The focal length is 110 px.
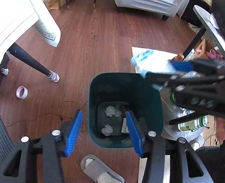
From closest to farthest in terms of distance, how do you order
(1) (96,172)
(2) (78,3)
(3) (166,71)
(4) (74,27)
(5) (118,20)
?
1. (3) (166,71)
2. (1) (96,172)
3. (4) (74,27)
4. (5) (118,20)
5. (2) (78,3)

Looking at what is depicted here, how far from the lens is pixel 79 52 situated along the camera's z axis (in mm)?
685

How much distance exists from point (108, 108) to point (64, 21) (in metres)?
0.894

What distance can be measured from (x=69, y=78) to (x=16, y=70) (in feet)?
1.623

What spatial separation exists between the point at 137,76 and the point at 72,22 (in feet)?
2.836

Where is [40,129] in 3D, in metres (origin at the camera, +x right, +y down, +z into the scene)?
(-0.402, 0.224, 0.491)

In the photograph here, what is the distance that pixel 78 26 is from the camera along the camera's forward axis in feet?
2.575

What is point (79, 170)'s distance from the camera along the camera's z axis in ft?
1.470

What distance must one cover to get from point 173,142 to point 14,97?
2.787ft

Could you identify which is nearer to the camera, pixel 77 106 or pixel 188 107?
pixel 188 107

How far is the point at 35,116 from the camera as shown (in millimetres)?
510

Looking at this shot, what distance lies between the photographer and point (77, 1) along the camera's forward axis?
974mm

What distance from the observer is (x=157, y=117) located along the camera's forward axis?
323 millimetres

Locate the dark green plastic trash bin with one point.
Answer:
[97, 91]

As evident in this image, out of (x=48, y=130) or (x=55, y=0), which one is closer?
(x=48, y=130)

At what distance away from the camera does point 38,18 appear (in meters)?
0.191

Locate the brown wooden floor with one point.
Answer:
[86,38]

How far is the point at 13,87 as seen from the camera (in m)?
0.540

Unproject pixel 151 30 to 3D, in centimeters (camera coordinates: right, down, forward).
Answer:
(38.2, -56.9, 85.8)
